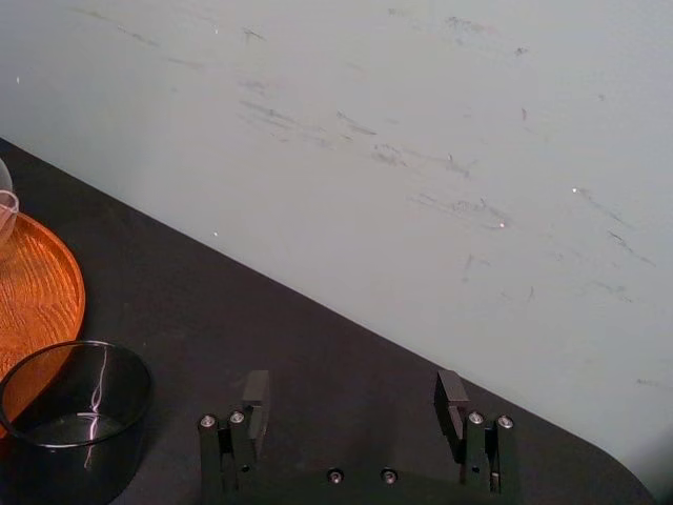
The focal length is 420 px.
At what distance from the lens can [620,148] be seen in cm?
31.6

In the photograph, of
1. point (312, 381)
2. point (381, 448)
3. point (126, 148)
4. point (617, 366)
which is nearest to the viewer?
point (381, 448)

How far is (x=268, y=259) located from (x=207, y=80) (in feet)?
0.617

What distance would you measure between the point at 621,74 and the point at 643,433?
12.56 inches

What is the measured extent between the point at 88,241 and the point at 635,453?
1.831ft

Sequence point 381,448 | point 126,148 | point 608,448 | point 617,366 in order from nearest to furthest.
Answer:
point 381,448 → point 617,366 → point 608,448 → point 126,148

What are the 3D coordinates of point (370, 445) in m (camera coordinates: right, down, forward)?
(0.023, 0.136, 0.300)

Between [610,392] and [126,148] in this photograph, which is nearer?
[610,392]

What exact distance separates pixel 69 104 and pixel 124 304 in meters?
0.277

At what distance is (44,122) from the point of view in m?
0.481

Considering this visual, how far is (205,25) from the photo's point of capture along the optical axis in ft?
1.270

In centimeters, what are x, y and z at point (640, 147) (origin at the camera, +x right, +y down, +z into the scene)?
(23.0, -8.5, 31.2)

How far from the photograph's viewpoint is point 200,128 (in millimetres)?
422

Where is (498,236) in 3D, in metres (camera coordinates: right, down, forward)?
(0.141, -0.020, 0.365)

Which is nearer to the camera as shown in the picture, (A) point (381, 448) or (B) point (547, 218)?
(A) point (381, 448)

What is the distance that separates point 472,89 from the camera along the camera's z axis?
0.335 m

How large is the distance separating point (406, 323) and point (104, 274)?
0.284 metres

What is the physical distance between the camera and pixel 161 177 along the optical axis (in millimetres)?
455

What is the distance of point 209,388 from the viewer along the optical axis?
0.294 metres

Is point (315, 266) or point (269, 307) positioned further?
point (315, 266)

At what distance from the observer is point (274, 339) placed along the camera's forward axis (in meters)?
0.364

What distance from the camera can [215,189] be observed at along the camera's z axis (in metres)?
0.439
